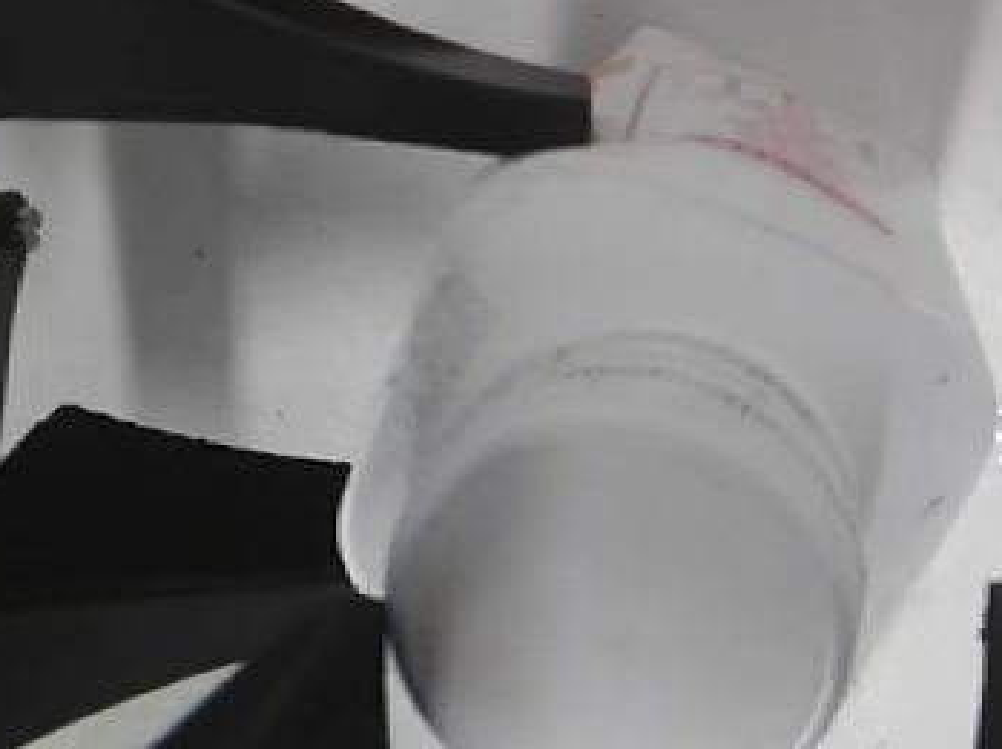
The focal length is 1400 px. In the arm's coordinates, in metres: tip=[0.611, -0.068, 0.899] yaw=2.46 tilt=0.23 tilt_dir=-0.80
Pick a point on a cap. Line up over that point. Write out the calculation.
Cap: pixel (621, 627)
Spot straight below the gripper: (688, 693)
Gap right in the image ≈ -0.003 m
Gap up in the image ≈ 0.013 m
Image right, in the arm's axes = (cos(yaw), sin(yaw)) = (cos(2.46), sin(2.46)) = (-0.777, 0.630)
Image up, in the arm's axes = (-sin(yaw), cos(yaw)) = (-0.630, -0.777)
Move = gap right × image right + gap up × image up = -0.003 × (-0.777, 0.630) + 0.013 × (-0.630, -0.777) = (-0.006, -0.012) m
New position = tip + move = (0.611, -0.068) + (-0.006, -0.012) = (0.605, -0.080) m
Length of the move = √((-0.006)² + (-0.012)²) = 0.013 m
Already lined up (within 0.02 m)? 0.013 < 0.02, so yes
